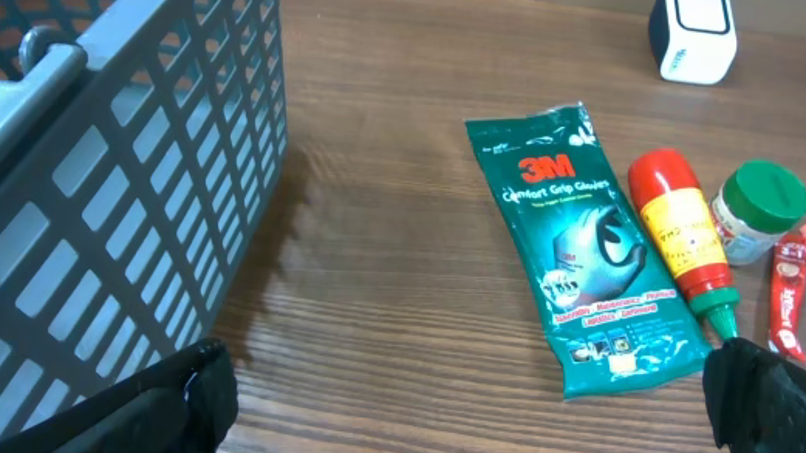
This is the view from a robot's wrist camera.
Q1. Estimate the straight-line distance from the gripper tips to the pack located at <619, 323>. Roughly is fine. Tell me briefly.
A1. Looks like 33 centimetres.

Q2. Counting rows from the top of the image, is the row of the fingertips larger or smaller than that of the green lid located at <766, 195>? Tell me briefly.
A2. The row number is larger for the fingertips.

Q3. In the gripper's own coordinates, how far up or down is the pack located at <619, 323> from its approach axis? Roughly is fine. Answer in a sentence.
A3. The TCP, moving up or down in gripper coordinates to center on the pack located at <619, 323>, needs to go 20 centimetres down.

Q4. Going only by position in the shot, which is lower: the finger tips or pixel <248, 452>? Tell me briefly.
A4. In the shot, pixel <248, 452> appears lower than the finger tips.

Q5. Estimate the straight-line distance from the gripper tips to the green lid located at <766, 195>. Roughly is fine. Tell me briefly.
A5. Looks like 41 centimetres.

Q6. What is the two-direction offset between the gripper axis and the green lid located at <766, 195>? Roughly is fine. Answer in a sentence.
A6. You'd move 25 centimetres to the right and 12 centimetres down.

